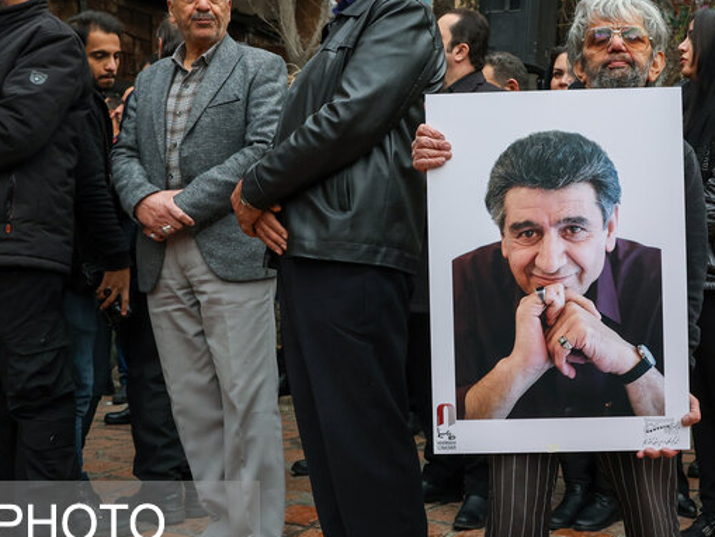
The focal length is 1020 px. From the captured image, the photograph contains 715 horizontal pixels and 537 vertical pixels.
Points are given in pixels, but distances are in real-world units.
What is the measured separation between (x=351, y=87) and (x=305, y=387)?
907 mm

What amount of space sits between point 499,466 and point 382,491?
0.50 meters

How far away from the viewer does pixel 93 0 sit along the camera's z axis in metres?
14.4

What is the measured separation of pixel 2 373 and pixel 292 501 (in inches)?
64.9

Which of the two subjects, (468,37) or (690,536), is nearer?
(690,536)

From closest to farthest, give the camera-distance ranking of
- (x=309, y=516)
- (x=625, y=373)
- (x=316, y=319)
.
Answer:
(x=625, y=373) → (x=316, y=319) → (x=309, y=516)

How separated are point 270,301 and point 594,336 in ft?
4.96

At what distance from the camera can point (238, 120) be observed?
3.79 m

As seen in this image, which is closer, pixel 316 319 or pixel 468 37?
pixel 316 319

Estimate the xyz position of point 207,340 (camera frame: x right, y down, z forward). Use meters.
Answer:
(-0.54, 0.26, 3.78)

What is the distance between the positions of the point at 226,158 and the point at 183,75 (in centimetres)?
40

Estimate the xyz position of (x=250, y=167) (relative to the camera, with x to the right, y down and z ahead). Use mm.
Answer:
(-336, -321, 3331)

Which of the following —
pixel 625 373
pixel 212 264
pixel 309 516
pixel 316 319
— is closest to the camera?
pixel 625 373

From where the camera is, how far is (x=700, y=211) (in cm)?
270

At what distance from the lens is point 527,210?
8.30 feet

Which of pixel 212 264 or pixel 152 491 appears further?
pixel 152 491

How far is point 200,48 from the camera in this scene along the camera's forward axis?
392 centimetres

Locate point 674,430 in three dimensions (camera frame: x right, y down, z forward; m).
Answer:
(0.79, 0.40, 2.48)

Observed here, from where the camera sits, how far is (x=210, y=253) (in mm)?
3672

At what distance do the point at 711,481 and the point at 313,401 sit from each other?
6.24ft

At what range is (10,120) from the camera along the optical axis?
361 cm

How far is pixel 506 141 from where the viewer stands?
255cm

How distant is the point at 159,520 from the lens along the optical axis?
447 cm
